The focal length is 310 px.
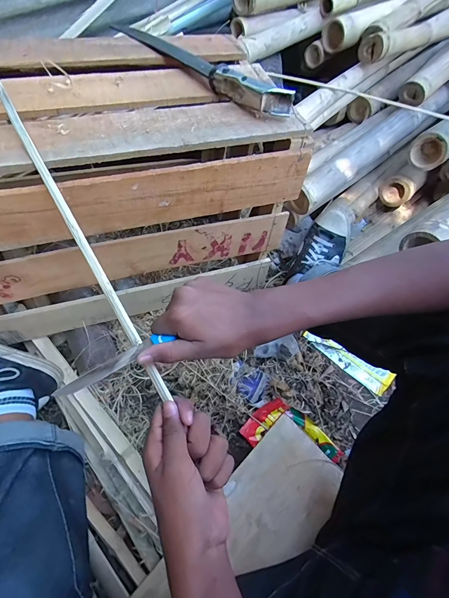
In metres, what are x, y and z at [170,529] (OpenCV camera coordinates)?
(-0.040, 0.174, 0.231)

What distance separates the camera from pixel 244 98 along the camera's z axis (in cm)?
41.6

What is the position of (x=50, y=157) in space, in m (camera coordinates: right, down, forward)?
(-0.194, -0.158, 0.342)

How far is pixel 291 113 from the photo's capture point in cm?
42.7

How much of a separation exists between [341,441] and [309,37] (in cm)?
102.9

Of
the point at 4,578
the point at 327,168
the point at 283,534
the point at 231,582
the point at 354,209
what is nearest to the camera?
the point at 231,582

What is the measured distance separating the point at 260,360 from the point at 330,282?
412 mm

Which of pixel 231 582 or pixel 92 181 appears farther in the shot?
pixel 92 181

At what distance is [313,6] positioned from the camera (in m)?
0.828

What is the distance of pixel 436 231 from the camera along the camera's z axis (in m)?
0.492

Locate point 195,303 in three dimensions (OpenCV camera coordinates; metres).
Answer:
(-0.028, 0.004, 0.291)

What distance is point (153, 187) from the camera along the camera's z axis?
396 mm

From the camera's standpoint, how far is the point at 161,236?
49.1 cm

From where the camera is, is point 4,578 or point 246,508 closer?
point 4,578

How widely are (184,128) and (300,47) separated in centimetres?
75.8

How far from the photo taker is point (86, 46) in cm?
49.8

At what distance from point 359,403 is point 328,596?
36.3 cm

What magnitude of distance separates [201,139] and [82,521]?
1.772 ft

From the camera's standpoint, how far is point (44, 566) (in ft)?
1.093

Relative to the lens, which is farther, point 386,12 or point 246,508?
point 386,12

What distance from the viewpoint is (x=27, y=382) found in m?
0.508

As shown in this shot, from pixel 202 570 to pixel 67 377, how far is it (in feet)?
1.518

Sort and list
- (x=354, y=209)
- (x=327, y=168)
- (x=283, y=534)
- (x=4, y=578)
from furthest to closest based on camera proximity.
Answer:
(x=354, y=209), (x=327, y=168), (x=283, y=534), (x=4, y=578)
